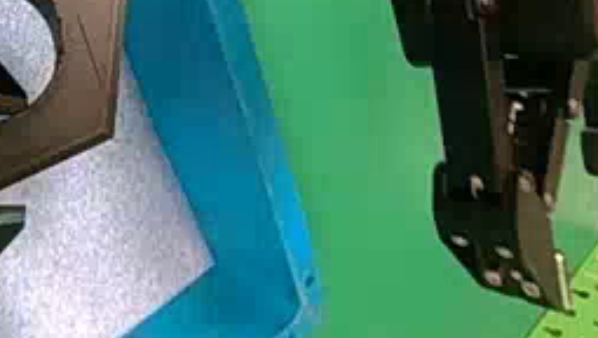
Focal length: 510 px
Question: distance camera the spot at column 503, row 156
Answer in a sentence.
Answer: Looking through the camera, the spot at column 503, row 156 is about 139 mm away.

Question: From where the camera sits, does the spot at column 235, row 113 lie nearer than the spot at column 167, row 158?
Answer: yep

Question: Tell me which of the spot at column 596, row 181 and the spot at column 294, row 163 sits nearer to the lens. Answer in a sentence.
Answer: The spot at column 596, row 181 and the spot at column 294, row 163 differ in depth, and the closer of them is the spot at column 294, row 163.

